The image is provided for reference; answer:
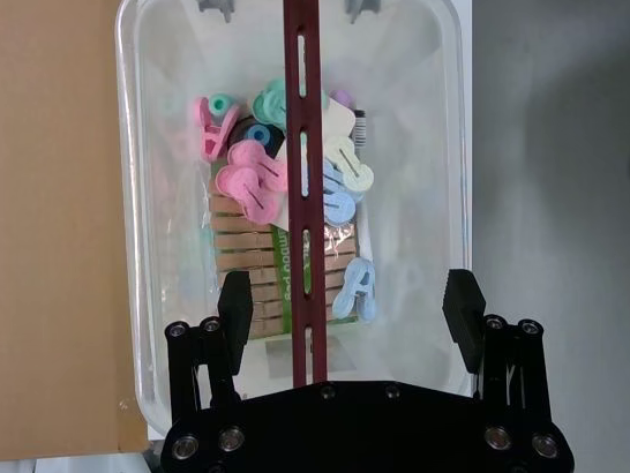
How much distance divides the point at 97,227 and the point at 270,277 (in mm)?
180

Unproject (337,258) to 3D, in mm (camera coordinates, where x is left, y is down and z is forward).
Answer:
(-19, 19, 381)

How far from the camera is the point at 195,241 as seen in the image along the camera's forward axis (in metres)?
0.374

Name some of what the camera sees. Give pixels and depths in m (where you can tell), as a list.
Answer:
- handle (300, 100): 0.226 m
- basket (169, 121)

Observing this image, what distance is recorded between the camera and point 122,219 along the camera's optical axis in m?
0.423

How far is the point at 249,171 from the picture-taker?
1.090ft

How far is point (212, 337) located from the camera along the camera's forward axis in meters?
0.148

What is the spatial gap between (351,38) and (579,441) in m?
1.295

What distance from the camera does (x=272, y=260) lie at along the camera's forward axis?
1.198ft

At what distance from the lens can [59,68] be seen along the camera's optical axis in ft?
1.343

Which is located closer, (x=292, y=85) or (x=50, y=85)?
(x=292, y=85)

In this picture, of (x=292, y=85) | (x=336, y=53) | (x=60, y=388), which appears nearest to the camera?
(x=292, y=85)

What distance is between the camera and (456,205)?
0.947ft

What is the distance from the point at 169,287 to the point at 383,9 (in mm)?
258

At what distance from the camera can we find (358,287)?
1.230ft

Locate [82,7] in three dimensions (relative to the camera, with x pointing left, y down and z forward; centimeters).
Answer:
(21.4, -21.0, 41.4)

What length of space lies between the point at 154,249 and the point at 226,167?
0.340 feet

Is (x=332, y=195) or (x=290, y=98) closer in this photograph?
(x=290, y=98)
